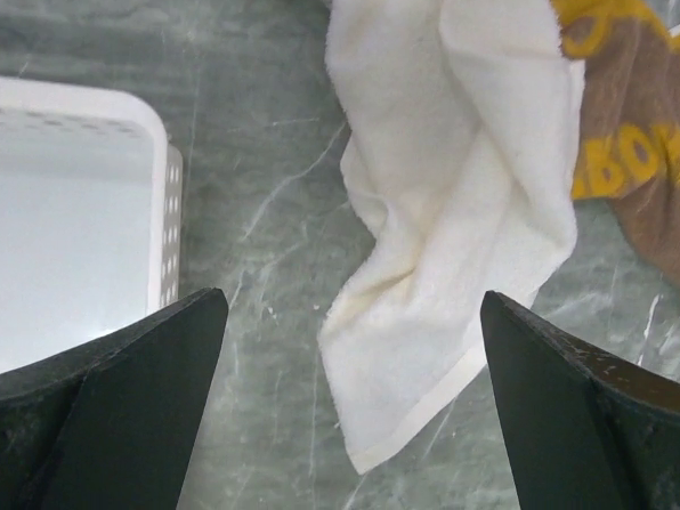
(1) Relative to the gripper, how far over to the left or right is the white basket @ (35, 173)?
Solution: Measured sideways from the fingers, the position of the white basket @ (35, 173) is 172 millimetres left.
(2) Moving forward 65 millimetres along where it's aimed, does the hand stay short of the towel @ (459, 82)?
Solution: yes
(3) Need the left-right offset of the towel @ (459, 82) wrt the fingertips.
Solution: Laterally, the towel @ (459, 82) lies away from the gripper tips by 48 millimetres right.
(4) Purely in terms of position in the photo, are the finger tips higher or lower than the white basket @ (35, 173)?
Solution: The finger tips are lower in the photo.
